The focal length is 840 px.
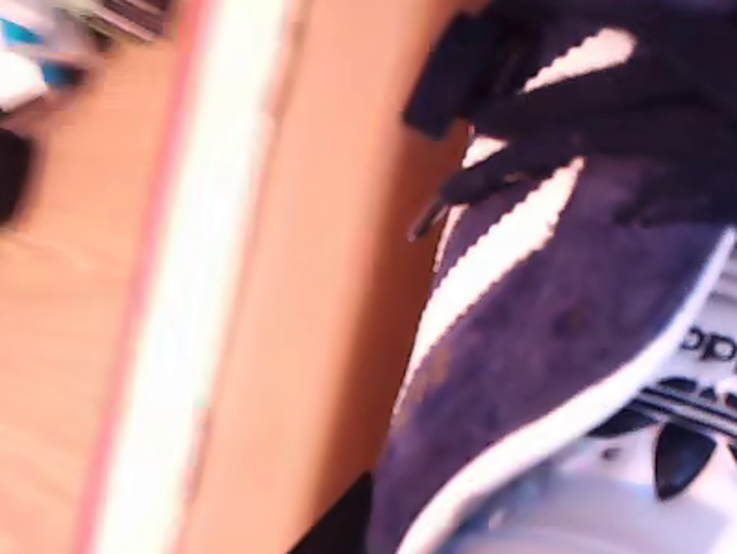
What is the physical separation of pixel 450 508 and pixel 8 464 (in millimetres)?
475

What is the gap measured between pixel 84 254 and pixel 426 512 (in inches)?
17.38

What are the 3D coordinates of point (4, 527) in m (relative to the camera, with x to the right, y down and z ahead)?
(-0.211, 0.146, 0.488)

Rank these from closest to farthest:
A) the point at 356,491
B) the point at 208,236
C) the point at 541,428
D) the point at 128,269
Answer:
the point at 541,428
the point at 356,491
the point at 208,236
the point at 128,269

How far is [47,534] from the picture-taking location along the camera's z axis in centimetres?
46.0

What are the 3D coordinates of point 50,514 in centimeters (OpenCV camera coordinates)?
(-17.4, 13.1, 46.1)

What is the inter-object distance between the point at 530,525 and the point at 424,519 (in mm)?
12

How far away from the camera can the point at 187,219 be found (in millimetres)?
369

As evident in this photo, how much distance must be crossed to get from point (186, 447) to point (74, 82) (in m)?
0.271

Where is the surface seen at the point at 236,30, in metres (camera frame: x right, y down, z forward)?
(-0.058, -0.107, 0.375)

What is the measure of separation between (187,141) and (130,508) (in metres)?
0.164

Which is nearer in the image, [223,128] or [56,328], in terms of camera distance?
[223,128]

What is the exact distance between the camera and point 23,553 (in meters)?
0.471

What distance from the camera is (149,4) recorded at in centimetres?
47.1

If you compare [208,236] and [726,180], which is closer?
[726,180]

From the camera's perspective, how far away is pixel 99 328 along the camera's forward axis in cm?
47.1

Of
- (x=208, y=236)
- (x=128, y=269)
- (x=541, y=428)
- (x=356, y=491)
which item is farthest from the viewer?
(x=128, y=269)

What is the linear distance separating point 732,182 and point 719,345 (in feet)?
0.059

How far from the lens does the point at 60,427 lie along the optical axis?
47.5 centimetres

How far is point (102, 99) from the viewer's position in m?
0.520

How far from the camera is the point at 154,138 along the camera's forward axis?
47.6cm

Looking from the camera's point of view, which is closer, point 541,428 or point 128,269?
point 541,428

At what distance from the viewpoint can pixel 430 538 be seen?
94mm
